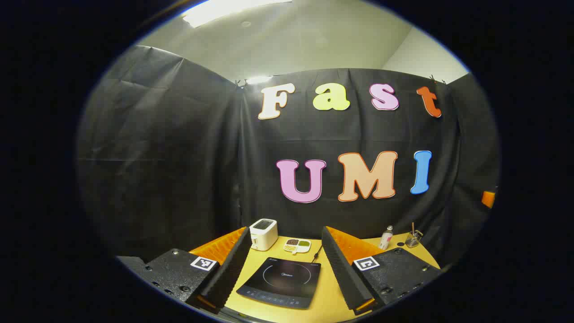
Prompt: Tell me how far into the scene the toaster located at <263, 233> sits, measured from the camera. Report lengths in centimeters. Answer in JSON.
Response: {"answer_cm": 66.4}

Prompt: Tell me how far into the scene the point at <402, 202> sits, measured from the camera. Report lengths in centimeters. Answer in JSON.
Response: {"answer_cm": 65.4}

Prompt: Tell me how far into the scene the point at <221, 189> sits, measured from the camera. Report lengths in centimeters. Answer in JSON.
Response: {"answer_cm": 81.1}

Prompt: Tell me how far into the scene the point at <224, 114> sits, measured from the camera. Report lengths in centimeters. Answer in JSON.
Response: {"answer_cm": 83.2}

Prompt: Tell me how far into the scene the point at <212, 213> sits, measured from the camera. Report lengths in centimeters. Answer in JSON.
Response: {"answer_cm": 69.1}

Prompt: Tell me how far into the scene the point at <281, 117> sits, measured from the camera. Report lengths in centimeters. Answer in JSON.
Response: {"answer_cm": 88.3}

